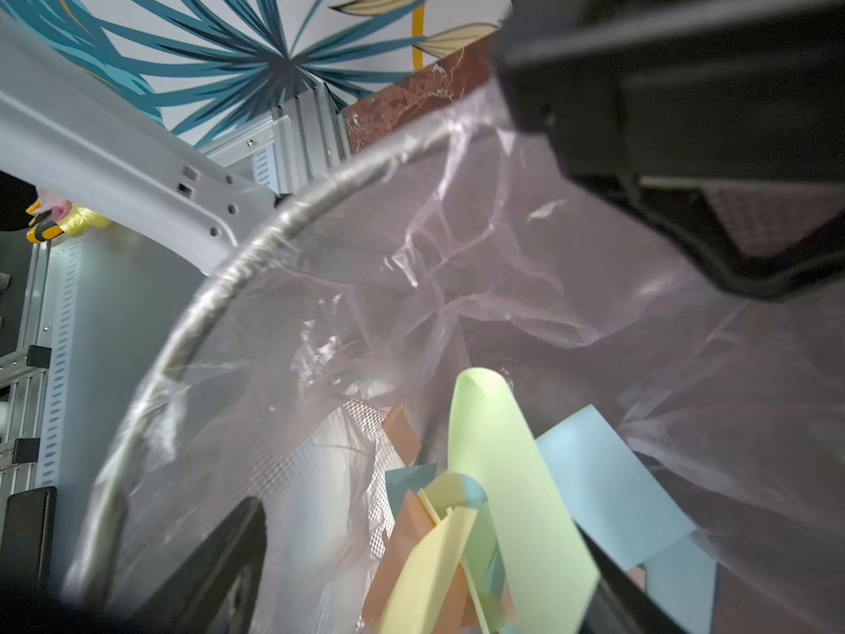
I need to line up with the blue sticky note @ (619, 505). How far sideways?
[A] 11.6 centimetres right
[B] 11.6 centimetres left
[A]

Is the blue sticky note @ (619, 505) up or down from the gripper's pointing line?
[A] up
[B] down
[B]

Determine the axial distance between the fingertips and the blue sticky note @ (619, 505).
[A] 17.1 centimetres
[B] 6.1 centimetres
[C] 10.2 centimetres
[B]

